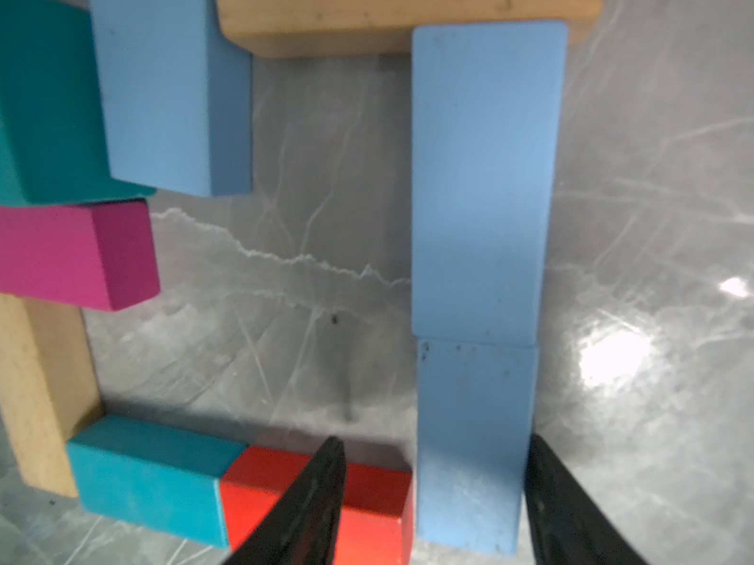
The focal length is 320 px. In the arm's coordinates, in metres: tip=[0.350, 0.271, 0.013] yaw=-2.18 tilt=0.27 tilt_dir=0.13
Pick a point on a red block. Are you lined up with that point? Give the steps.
Red block: at (377, 504)
Where the gripper would land: (432, 460)
Gap right in the picture: about -0.015 m
Gap up in the picture: about -0.012 m
Picture right, in the arm's axes = (cos(yaw), sin(yaw)) = (cos(-2.18), sin(-2.18)) = (-0.572, -0.820)
Picture up, in the arm's axes = (-sin(yaw), cos(yaw)) = (0.820, -0.572)
Move = gap right * picture right + gap up * picture up = -0.015 * (-0.572, -0.820) + (-0.012) * (0.820, -0.572) = (-0.001, 0.019) m
New position = tip + move = (0.350, 0.271) + (-0.001, 0.019) = (0.349, 0.290) m
Distance to move = sqrt((-0.001)^2 + 0.019^2) = 0.019 m
Lined up (within 0.02 m)? 0.019 < 0.02, so yes
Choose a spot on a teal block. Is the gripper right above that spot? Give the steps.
Teal block: at (151, 468)
Where the gripper would land: (432, 460)
Gap right in the picture: about -0.088 m
Gap up in the picture: about -0.007 m
Picture right, in the arm's axes = (cos(yaw), sin(yaw)) = (cos(-2.18), sin(-2.18)) = (-0.572, -0.820)
Picture up, in the arm's axes = (-sin(yaw), cos(yaw)) = (0.820, -0.572)
Move = gap right * picture right + gap up * picture up = -0.088 * (-0.572, -0.820) + (-0.007) * (0.820, -0.572) = (0.045, 0.076) m
New position = tip + move = (0.350, 0.271) + (0.045, 0.076) = (0.395, 0.347) m
Distance to move = sqrt(0.045^2 + 0.076^2) = 0.088 m
Lined up (within 0.02 m)? 0.088 >= 0.02, so no
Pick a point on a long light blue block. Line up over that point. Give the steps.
Long light blue block: at (484, 192)
Where the gripper would land: (432, 460)
Gap right in the picture: about 0.011 m
Gap up in the picture: about 0.072 m
Picture right, in the arm's axes = (cos(yaw), sin(yaw)) = (cos(-2.18), sin(-2.18)) = (-0.572, -0.820)
Picture up, in the arm's axes = (-sin(yaw), cos(yaw)) = (0.820, -0.572)
Move = gap right * picture right + gap up * picture up = 0.011 * (-0.572, -0.820) + 0.072 * (0.820, -0.572) = (0.053, -0.050) m
New position = tip + move = (0.350, 0.271) + (0.053, -0.050) = (0.403, 0.221) m
Distance to move = sqrt(0.053^2 + (-0.050)^2) = 0.073 m
Already lined up (within 0.02 m)? 0.073 >= 0.02, so no
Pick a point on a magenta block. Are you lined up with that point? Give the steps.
Magenta block: at (51, 251)
Where the gripper would land: (432, 460)
Gap right in the picture: about -0.104 m
Gap up in the picture: about 0.057 m
Picture right, in the arm's axes = (cos(yaw), sin(yaw)) = (cos(-2.18), sin(-2.18)) = (-0.572, -0.820)
Picture up, in the arm's axes = (-sin(yaw), cos(yaw)) = (0.820, -0.572)
Move = gap right * picture right + gap up * picture up = -0.104 * (-0.572, -0.820) + 0.057 * (0.820, -0.572) = (0.106, 0.053) m
New position = tip + move = (0.350, 0.271) + (0.106, 0.053) = (0.456, 0.324) m
Distance to move = sqrt(0.106^2 + 0.053^2) = 0.119 m
Lined up (within 0.02 m)? 0.119 >= 0.02, so no
